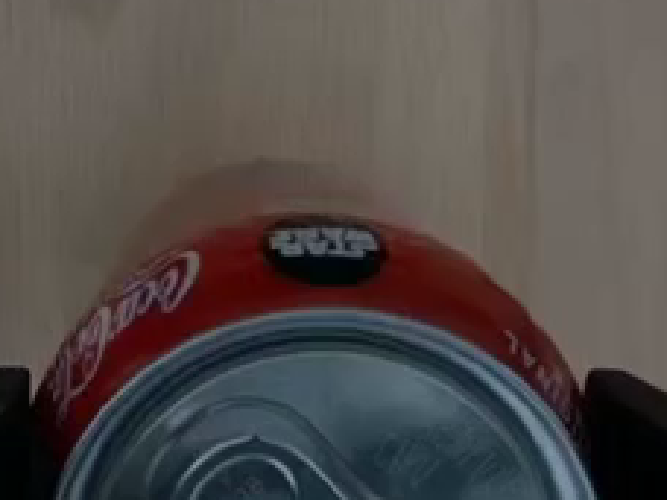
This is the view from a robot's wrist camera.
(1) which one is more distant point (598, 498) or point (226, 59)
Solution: Point (226, 59) is the more distant one.
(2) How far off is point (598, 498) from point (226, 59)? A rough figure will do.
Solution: roughly 14 centimeters
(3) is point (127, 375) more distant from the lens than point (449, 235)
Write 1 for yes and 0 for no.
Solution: 0
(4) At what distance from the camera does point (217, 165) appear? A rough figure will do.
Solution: Roughly 21 centimeters.
